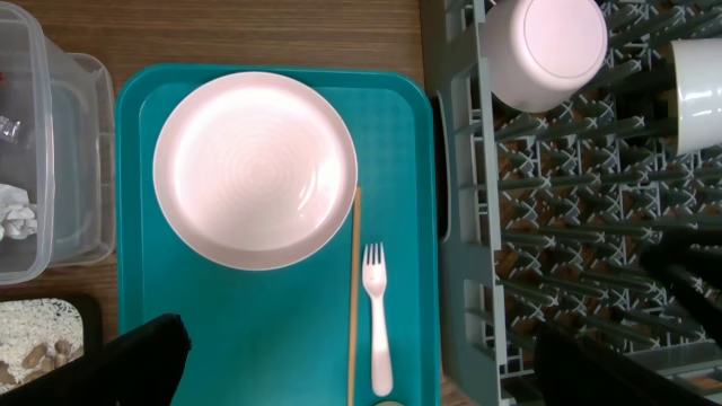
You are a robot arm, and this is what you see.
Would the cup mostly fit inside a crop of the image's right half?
Yes
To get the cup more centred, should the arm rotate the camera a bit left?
No
